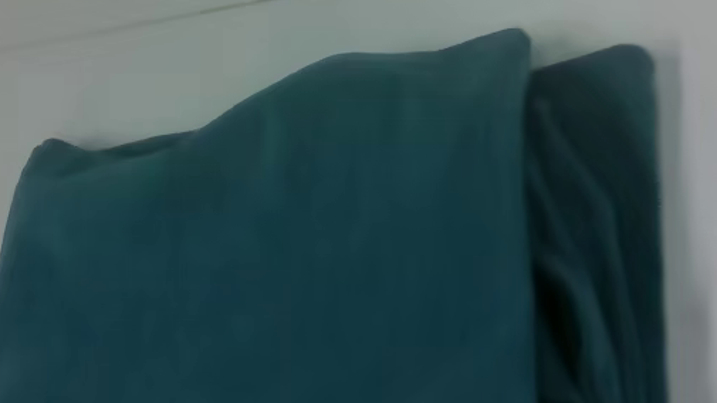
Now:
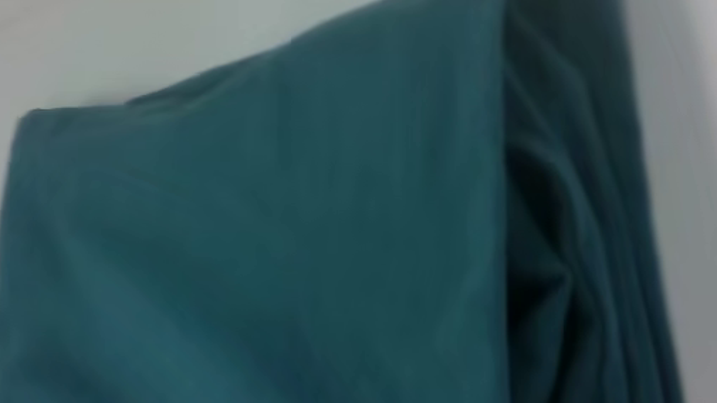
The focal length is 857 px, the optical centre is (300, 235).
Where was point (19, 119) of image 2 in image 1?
[35, 148]
